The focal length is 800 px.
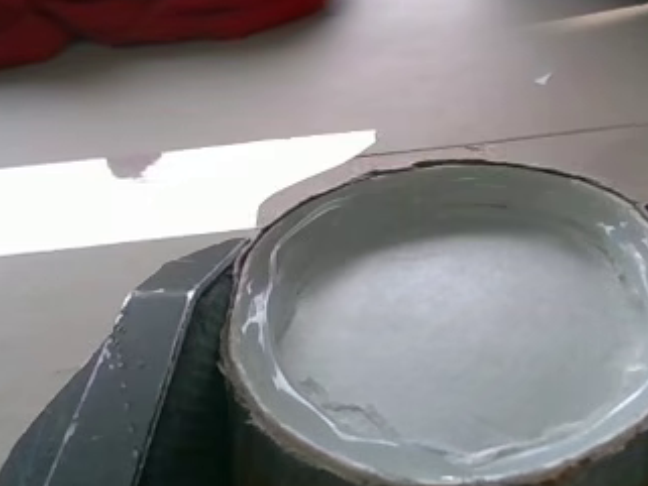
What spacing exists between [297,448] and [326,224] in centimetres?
3.1

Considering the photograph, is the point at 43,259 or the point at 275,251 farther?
the point at 43,259

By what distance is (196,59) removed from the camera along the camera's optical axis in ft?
1.269

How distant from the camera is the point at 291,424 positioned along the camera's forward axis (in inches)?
2.74

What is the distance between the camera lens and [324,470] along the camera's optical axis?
65mm

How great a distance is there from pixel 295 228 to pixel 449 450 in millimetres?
33

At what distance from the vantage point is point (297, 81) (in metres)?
0.354

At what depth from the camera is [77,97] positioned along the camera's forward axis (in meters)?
0.358

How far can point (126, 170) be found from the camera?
0.295 m

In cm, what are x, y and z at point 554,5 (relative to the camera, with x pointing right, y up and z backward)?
(12.3, 12.7, -41.3)

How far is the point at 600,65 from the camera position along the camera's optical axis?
0.339 m

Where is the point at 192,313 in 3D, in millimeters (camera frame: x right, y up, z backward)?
(-13, -7, -79)

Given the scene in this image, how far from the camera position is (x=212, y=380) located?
79 millimetres

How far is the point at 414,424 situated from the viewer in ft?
0.227

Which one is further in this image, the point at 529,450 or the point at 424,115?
the point at 424,115

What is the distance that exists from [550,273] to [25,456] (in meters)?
0.053

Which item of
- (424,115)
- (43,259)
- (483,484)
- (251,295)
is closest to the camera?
(483,484)

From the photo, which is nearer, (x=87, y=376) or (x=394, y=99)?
(x=87, y=376)

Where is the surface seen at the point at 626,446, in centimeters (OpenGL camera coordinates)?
(2.4, -1.6, -6.3)

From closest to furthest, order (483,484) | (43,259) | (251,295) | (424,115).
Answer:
(483,484) → (251,295) → (43,259) → (424,115)

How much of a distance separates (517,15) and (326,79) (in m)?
0.120

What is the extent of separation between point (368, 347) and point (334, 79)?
288 mm

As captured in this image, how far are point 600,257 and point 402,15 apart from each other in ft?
1.178
